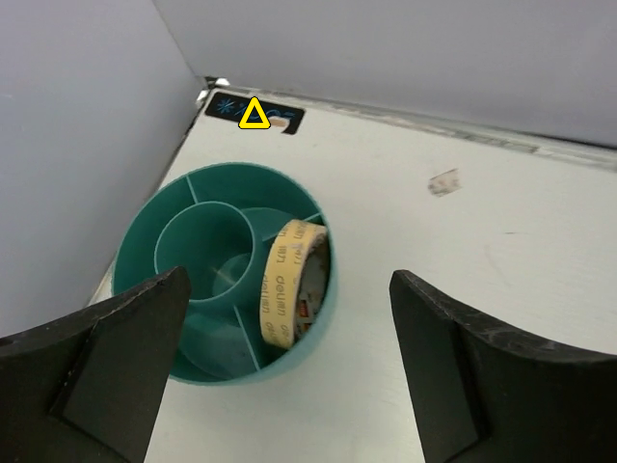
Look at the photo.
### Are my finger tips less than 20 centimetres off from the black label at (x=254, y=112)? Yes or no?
no

